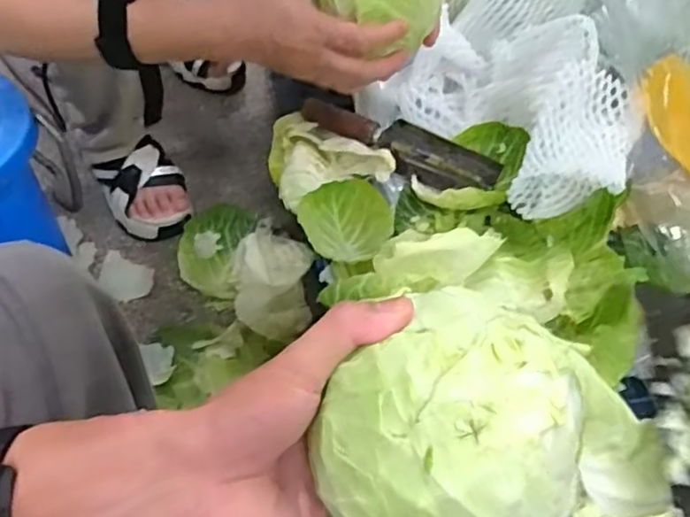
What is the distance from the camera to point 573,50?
0.640 meters

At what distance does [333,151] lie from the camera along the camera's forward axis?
75.0cm

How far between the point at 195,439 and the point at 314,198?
449 millimetres

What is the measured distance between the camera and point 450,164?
29.55 inches

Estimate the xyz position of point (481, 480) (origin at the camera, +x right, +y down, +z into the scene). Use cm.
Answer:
(5.4, 8.8, 25.4)

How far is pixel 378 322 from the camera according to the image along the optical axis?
286mm

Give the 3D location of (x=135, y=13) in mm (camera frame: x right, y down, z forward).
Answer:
(-153, -179, 470)

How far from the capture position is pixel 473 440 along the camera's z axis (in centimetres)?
25.6

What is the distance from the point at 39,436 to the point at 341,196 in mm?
488

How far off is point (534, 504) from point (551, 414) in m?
0.038

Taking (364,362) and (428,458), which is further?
(364,362)

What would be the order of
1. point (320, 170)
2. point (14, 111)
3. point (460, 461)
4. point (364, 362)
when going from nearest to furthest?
point (460, 461) < point (364, 362) < point (14, 111) < point (320, 170)

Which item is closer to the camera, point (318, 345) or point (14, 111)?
point (318, 345)

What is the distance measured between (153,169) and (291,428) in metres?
0.639

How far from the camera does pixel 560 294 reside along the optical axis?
0.614 metres

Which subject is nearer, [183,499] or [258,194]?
[183,499]

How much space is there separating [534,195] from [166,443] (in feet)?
1.544

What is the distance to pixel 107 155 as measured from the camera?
33.76 inches

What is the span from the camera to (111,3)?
1.549 feet

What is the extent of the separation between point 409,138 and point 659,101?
266 mm

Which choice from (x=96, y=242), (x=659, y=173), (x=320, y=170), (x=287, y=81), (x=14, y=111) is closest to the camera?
(x=14, y=111)

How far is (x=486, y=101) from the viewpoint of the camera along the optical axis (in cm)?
75.4

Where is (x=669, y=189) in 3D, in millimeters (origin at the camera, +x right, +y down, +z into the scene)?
(312, -67, 617)
